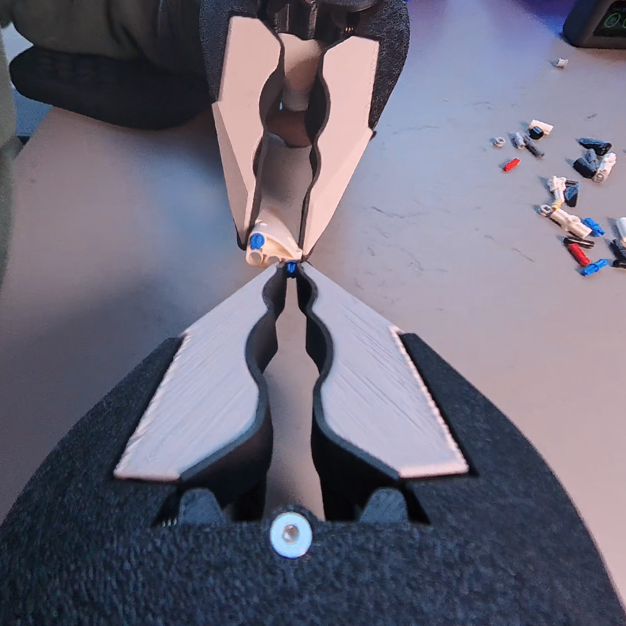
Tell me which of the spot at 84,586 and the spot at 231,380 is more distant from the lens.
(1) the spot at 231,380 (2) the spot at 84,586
1
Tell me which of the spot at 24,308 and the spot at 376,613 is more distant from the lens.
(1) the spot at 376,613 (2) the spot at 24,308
2
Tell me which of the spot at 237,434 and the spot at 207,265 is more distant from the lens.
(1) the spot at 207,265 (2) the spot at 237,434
1
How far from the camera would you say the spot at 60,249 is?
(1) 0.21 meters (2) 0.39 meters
1
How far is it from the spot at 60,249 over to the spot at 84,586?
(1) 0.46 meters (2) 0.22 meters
2
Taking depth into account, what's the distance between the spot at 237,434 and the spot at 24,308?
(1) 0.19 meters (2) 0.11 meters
1
